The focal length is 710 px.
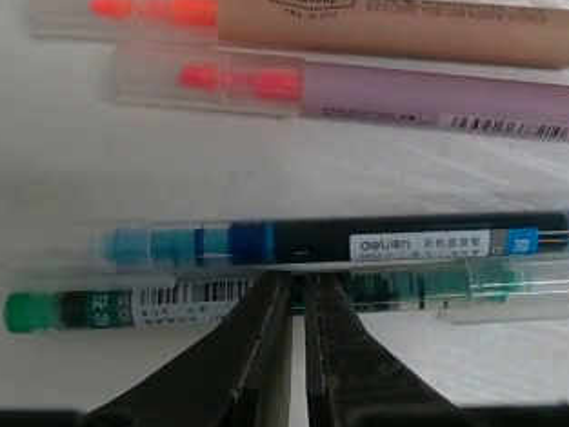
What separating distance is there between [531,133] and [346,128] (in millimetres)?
39

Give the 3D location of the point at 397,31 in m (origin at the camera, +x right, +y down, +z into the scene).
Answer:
(0.023, -0.036, 0.141)

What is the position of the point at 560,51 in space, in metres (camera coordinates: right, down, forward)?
(0.056, -0.033, 0.140)

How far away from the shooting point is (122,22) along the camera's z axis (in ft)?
0.475

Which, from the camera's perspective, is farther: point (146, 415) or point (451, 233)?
point (451, 233)

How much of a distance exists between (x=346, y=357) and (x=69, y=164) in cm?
9.0

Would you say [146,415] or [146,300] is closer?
[146,415]

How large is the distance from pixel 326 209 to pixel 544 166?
1.92 inches

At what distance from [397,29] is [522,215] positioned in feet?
0.157

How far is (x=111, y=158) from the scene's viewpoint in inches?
6.23

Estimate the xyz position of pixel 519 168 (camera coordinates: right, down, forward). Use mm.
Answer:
(51, -10, 153)

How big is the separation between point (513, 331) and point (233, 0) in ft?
0.312

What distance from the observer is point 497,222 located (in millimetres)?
150

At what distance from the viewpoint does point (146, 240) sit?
0.513ft

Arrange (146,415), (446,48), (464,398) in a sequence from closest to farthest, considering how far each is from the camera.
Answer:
(146,415), (446,48), (464,398)

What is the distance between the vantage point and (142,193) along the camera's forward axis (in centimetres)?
15.9

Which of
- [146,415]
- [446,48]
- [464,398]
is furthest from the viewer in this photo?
[464,398]

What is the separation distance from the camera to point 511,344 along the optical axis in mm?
161

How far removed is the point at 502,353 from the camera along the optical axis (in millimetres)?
161

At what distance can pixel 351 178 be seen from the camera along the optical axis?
0.511 ft

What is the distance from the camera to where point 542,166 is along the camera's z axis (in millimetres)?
153

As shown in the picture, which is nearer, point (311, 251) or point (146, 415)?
point (146, 415)

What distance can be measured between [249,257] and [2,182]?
58 millimetres
